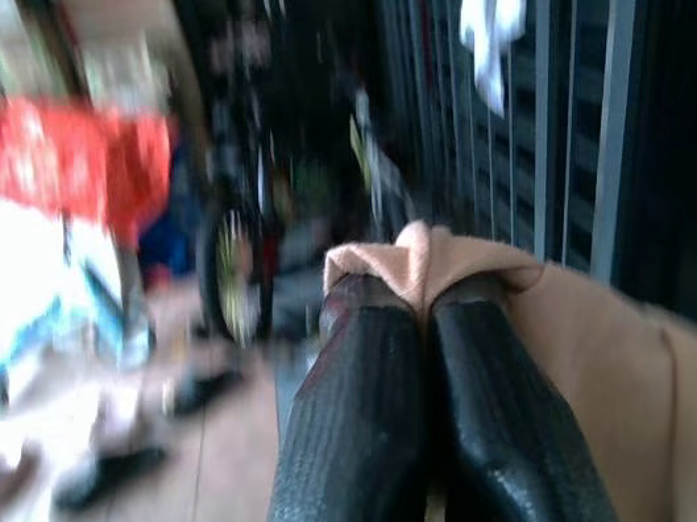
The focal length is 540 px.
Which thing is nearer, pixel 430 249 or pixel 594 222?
pixel 430 249

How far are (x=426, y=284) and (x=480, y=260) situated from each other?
0.01 metres

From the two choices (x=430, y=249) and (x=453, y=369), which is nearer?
(x=453, y=369)

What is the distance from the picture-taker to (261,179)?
1582 millimetres

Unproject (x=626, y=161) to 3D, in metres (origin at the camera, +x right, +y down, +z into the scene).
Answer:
(0.484, -0.173, 0.904)

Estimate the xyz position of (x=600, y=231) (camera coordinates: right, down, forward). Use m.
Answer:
(0.480, -0.056, 0.995)

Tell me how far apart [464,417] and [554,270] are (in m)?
0.05

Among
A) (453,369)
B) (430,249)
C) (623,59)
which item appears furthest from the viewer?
(623,59)

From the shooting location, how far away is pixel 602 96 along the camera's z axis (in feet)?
3.02

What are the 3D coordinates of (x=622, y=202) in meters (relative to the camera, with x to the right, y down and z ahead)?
(0.493, -0.105, 0.935)

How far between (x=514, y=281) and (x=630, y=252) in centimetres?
103.2

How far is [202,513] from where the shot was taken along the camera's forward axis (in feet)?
3.67

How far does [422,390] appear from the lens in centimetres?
6.6

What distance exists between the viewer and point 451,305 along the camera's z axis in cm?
7.6

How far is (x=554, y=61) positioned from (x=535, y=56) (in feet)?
0.27

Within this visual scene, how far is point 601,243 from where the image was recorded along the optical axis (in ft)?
3.28

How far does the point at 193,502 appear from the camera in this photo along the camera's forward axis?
3.764ft

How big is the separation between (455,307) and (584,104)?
3.457 feet

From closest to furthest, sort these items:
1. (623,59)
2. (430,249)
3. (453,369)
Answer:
(453,369)
(430,249)
(623,59)

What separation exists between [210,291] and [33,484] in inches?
23.70

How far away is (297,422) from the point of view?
2.55 inches

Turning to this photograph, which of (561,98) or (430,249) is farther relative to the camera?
(561,98)

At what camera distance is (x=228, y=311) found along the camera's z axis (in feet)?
4.54
